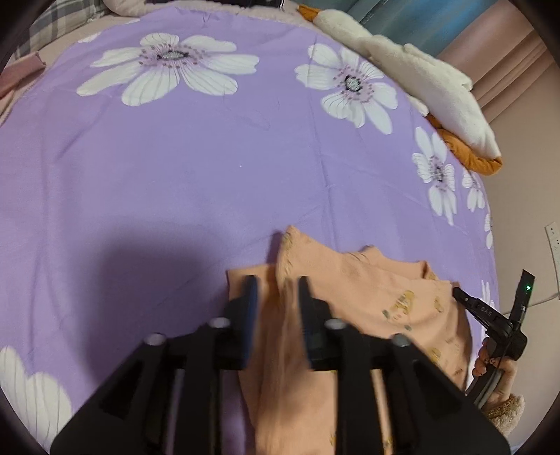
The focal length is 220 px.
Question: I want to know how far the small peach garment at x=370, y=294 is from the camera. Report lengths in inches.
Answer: 6.1 inches

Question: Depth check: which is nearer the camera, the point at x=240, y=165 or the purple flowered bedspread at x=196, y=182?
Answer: the purple flowered bedspread at x=196, y=182

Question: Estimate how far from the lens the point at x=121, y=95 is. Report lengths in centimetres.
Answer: 14.0 centimetres

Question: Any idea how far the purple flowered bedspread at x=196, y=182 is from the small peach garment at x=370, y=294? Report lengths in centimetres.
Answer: 16.0 centimetres

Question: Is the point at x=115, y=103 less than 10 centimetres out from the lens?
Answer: no

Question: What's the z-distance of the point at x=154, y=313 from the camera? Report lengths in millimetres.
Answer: 101 millimetres

